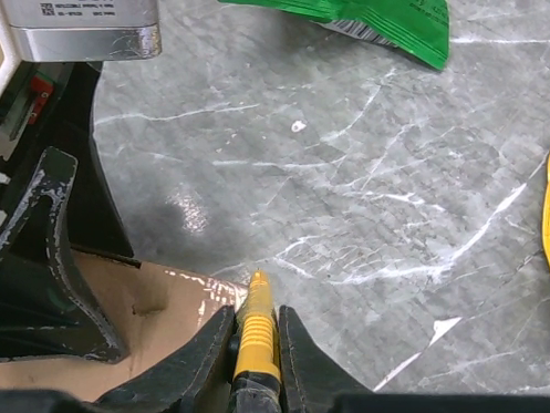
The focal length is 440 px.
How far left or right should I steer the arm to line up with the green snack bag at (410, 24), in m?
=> 0.10 meters right
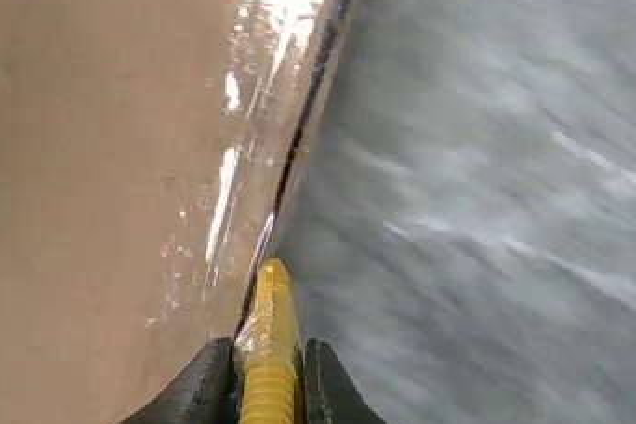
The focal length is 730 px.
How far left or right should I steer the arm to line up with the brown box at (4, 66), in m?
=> 0.07 meters left
